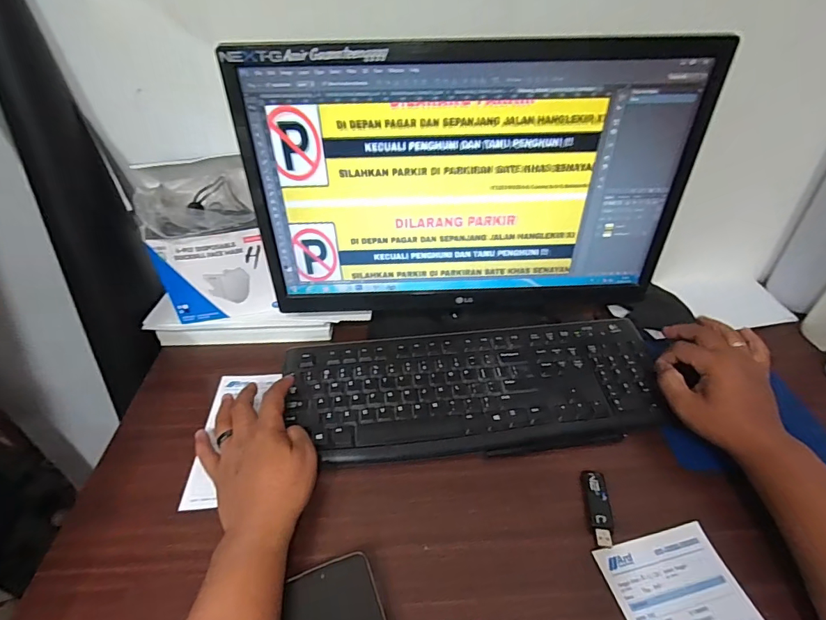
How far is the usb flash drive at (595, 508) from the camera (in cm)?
39.9
